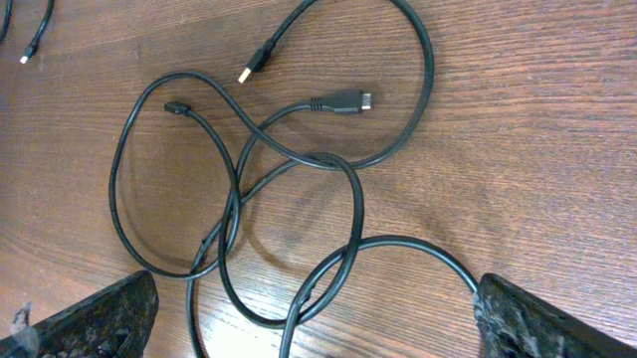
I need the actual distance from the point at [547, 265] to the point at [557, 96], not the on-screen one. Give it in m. About 0.088 metres.
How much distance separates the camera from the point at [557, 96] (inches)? Its depth is about 6.6 inches.
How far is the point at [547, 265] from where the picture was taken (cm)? 16.7 centimetres.
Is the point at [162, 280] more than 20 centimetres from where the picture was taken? Yes
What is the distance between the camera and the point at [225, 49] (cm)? Its depth is about 28.1 centimetres.
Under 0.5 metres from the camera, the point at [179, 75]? Yes
